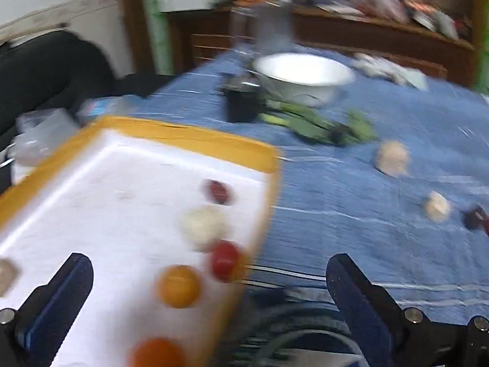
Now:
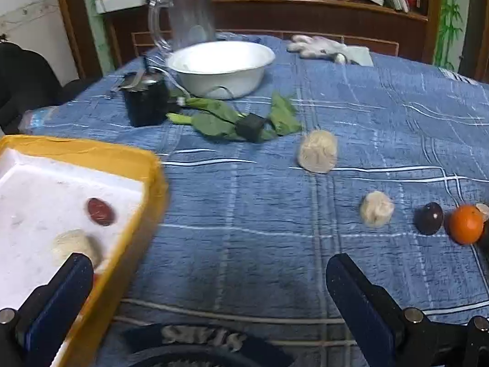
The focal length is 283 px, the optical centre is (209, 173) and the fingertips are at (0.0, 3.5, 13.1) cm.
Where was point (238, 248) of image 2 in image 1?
[341, 228]
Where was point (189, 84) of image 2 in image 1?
[281, 91]
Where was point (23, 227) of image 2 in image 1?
[134, 202]
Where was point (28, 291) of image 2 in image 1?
[151, 261]
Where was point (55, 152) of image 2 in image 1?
[165, 136]
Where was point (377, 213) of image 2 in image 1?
[438, 210]
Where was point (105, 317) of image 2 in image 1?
[240, 281]
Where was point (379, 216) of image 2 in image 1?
[439, 213]
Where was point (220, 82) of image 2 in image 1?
[308, 91]
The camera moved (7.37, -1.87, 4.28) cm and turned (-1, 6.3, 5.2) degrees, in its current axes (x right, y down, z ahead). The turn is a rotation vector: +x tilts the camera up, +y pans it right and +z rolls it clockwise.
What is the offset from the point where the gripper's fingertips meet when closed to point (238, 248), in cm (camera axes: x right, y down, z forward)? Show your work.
Same point in image 1: (341, 228)
Lens distortion: too large to triangulate
Estimated depth ≈ 20.0 cm
Right of the camera ≈ 2.1 cm
Down from the camera ≈ 5.5 cm
From the fingertips = (right, down, depth) - fingertips = (2.1, 5.5, 20.0) - (0.0, 3.5, 13.1) = (2.1, 2.0, 6.9) cm
Between the fingers? no
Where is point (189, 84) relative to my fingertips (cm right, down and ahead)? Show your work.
Same point in image 1: (281, 91)
Lens distortion: too large to triangulate
Estimated depth ≈ 34.7 cm
Right of the camera ≈ -2.5 cm
Down from the camera ≈ -11.3 cm
From the fingertips = (right, down, depth) - fingertips = (-2.5, -11.3, 34.7) - (0.0, 3.5, 13.1) = (-2.5, -14.8, 21.6) cm
Between the fingers? no
